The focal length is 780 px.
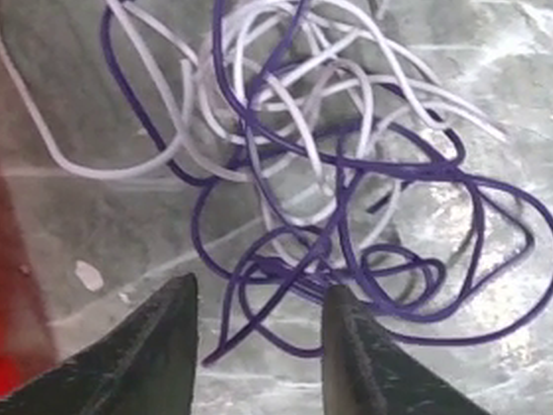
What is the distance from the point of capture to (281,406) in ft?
0.658

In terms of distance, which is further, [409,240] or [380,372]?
[409,240]

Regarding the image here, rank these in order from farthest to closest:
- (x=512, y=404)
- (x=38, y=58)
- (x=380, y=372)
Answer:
1. (x=512, y=404)
2. (x=38, y=58)
3. (x=380, y=372)

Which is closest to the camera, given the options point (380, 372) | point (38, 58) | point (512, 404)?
point (380, 372)

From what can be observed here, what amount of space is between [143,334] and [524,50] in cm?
12.5

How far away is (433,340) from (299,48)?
8.2 centimetres

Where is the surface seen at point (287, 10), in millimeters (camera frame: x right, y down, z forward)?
(3, -47, 185)

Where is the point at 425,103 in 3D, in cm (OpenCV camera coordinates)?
(3.7, -2.5, 19.0)

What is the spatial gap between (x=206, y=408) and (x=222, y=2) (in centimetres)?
10.1

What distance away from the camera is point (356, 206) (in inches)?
7.60

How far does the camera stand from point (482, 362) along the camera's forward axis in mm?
202

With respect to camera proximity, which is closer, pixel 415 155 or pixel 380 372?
pixel 380 372

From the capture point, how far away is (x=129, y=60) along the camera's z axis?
18.5 cm

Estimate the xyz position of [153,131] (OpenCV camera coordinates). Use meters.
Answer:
(-0.030, -0.018, 0.187)

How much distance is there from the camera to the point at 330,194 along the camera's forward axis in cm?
19.2

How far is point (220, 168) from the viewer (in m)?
0.190

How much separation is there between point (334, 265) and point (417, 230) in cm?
2.3

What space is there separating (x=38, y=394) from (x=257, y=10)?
0.388ft

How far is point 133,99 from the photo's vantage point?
18.6 cm

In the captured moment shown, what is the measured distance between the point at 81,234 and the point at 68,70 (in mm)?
40

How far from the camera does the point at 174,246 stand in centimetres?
19.2

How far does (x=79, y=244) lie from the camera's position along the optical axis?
19.1cm

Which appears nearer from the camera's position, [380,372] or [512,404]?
[380,372]
